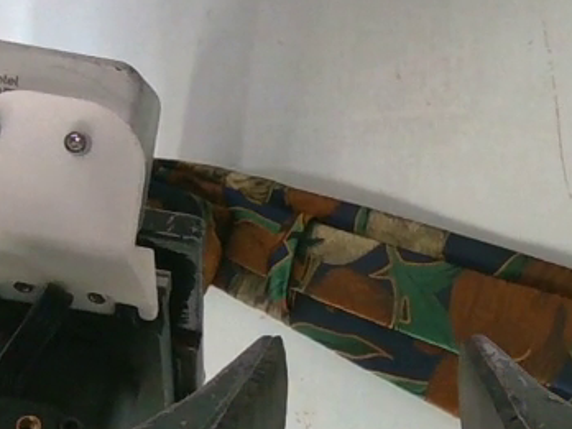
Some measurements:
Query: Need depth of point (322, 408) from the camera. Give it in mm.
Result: About 316 millimeters.
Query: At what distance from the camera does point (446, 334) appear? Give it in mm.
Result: The depth is 262 millimeters.
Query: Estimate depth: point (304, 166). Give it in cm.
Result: 33.1 centimeters.
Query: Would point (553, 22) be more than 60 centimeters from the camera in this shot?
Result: no
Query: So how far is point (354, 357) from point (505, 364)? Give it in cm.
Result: ~18.0 centimeters
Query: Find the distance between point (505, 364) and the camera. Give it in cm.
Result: Estimated at 11.6 centimeters.
